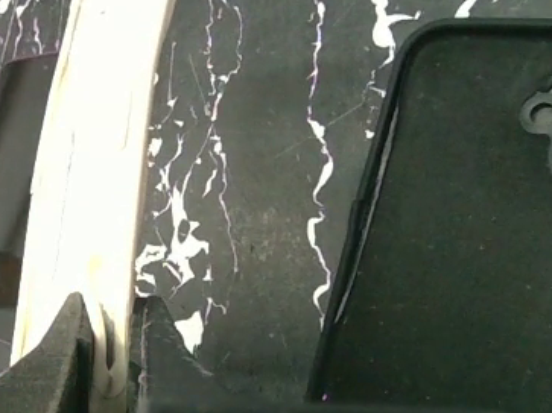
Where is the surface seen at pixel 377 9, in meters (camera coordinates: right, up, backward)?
(0.033, 0.067, -0.236)

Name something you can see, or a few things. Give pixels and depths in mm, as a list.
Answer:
- pale slab (107, 88): 123 mm
- black case (479, 240): 204 mm

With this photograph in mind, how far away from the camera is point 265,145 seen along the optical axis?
252mm

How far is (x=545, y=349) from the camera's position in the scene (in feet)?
0.628

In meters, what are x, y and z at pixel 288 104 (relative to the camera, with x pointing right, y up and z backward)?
(0.003, 0.038, -0.249)

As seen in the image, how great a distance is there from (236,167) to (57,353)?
0.543 ft

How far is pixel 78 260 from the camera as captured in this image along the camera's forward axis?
0.121m

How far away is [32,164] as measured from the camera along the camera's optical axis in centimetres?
32.6

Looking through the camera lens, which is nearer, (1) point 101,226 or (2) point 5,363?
(1) point 101,226

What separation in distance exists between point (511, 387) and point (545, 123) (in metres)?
0.075

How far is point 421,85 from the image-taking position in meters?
0.219

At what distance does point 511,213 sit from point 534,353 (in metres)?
0.039

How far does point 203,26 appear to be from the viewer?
0.910 feet

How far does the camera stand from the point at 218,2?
0.274 m

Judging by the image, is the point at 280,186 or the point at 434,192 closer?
the point at 434,192

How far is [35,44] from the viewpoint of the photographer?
1.108ft

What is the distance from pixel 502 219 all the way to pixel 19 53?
0.264 m
